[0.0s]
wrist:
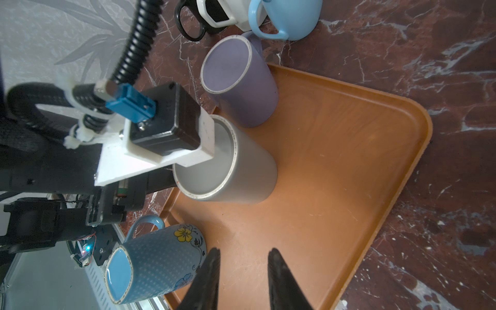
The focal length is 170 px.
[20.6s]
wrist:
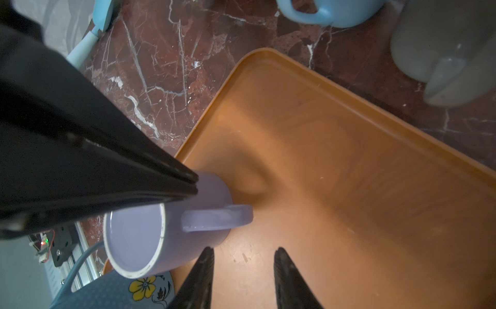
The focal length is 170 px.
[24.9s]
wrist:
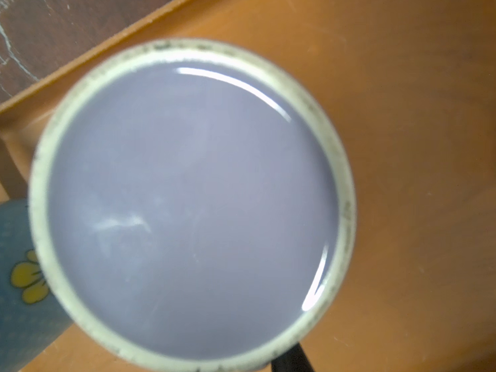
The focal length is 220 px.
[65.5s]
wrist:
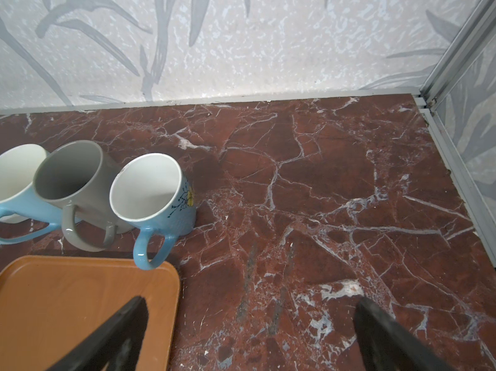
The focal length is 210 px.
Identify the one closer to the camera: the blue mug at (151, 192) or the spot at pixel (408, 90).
the blue mug at (151, 192)

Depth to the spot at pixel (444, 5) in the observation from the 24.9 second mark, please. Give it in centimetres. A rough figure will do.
13 cm

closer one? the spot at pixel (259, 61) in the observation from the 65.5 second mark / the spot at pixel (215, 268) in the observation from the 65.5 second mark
the spot at pixel (215, 268) in the observation from the 65.5 second mark

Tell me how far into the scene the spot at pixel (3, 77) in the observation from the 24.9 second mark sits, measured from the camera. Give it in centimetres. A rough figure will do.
13 cm

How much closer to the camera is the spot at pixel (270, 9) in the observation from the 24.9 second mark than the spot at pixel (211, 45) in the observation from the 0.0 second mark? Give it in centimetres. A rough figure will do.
24 cm

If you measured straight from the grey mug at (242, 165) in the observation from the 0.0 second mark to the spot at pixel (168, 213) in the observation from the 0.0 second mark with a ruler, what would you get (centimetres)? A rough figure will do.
23 cm

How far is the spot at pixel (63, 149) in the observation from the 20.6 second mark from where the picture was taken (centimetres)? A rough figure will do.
5 cm

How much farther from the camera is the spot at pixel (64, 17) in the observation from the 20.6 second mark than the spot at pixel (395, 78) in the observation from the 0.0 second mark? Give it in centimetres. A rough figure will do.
22 cm

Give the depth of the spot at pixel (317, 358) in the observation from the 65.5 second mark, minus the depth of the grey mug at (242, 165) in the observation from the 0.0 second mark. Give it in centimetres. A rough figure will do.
8 cm

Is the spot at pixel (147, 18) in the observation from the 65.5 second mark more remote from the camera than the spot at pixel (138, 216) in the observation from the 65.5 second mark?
yep

